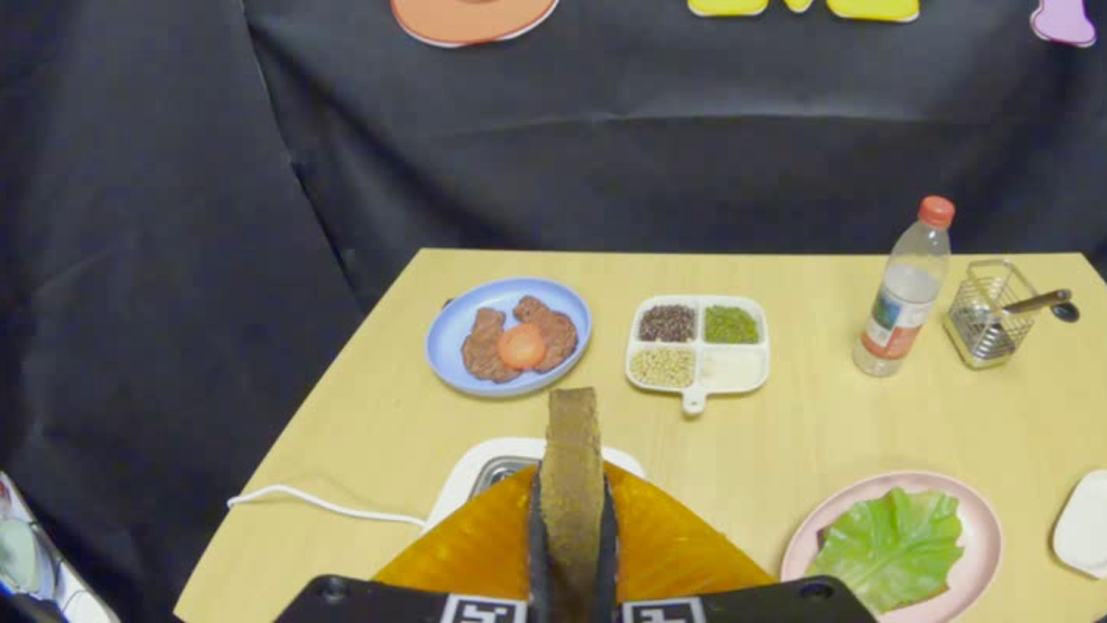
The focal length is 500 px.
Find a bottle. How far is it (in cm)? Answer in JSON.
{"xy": [908, 293], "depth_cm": 41.3}
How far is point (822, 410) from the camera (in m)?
0.455
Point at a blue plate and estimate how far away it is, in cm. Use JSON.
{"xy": [499, 293], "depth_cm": 65.2}
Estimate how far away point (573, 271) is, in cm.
73.1
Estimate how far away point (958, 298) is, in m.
0.491
